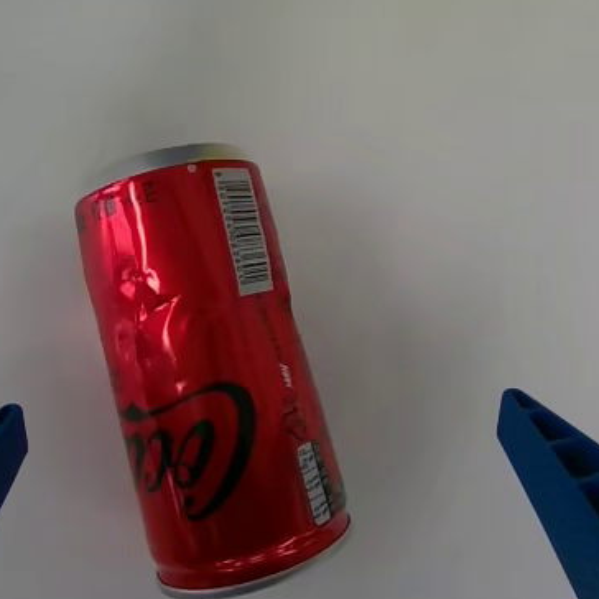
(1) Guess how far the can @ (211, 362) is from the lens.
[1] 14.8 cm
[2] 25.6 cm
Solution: [1] 14.8 cm
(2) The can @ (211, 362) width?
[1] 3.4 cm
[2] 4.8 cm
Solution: [2] 4.8 cm
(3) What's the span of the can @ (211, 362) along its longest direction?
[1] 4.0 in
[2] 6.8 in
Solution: [1] 4.0 in
